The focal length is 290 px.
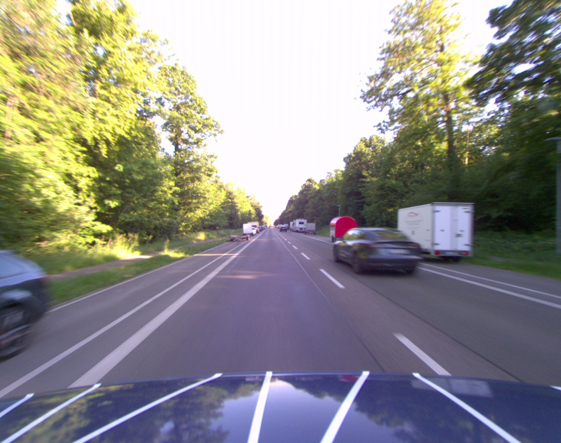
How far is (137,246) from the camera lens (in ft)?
62.4

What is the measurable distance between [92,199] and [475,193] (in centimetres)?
2350

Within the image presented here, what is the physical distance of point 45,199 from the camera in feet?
40.7

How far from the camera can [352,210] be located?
51922 millimetres

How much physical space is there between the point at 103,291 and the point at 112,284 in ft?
3.71

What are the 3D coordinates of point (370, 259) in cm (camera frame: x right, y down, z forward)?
(235, 102, 769)

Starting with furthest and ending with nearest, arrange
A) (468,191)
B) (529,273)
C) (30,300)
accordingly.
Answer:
1. (468,191)
2. (529,273)
3. (30,300)

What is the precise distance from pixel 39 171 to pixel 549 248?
78.1 ft

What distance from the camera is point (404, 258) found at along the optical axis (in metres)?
6.49

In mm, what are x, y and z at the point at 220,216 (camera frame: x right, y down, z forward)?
(-11669, -905, 53745)

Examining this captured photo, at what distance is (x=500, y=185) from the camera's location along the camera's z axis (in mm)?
20211

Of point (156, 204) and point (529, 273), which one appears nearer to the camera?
point (529, 273)

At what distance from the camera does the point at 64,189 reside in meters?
16.9

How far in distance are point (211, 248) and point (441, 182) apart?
57.7 feet

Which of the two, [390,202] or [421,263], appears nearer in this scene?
[421,263]

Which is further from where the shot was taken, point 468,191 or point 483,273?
point 468,191

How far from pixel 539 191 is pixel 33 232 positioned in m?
24.8

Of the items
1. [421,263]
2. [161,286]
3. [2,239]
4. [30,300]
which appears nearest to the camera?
[30,300]

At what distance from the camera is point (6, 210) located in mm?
9329

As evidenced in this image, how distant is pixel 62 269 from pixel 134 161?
1316cm

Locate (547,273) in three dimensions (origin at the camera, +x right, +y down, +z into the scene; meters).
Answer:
(8.46, 1.67, 9.42)

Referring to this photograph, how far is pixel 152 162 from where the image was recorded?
75.3ft

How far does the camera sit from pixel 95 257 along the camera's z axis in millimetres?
13945
